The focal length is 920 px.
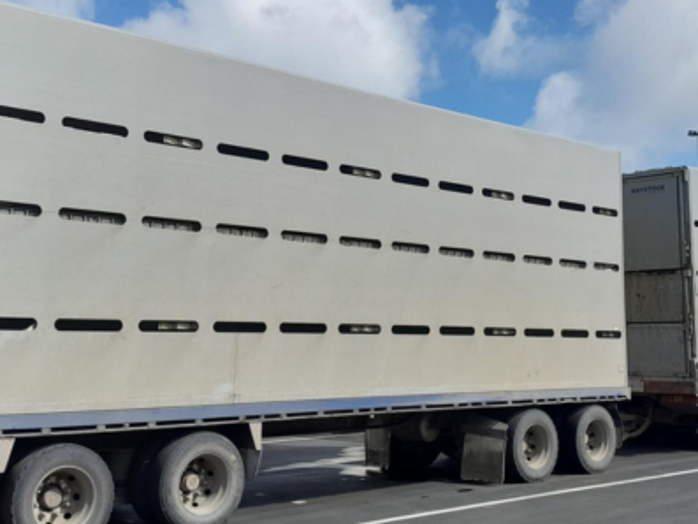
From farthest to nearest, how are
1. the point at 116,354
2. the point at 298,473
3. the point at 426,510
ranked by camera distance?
the point at 298,473 > the point at 426,510 > the point at 116,354

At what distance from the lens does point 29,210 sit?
22.9ft

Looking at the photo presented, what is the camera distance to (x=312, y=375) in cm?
840

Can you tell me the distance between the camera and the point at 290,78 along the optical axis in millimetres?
8543

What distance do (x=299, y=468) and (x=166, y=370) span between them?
528 cm

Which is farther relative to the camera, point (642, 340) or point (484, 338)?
point (642, 340)

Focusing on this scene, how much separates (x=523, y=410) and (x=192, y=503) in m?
4.33

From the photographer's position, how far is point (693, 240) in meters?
12.7

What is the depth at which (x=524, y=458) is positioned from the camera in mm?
10423

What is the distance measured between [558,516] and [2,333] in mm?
5069

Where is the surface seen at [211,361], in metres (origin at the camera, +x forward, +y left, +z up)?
(7.76, 1.13, -0.82)

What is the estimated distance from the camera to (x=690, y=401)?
1257cm

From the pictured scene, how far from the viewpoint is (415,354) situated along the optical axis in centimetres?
926

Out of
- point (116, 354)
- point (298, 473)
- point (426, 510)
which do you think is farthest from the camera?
point (298, 473)

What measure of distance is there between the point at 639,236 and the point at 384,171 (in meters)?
5.83

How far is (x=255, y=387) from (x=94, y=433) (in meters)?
1.37

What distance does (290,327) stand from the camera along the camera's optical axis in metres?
8.31

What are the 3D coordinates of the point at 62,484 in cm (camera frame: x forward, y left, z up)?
(714, 215, -167)

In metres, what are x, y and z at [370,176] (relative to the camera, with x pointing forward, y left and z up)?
(9.06, -0.21, 0.84)

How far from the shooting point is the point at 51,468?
271 inches

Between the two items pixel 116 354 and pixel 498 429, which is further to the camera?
pixel 498 429

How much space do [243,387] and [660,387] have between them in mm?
7240

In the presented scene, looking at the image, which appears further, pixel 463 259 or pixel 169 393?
pixel 463 259
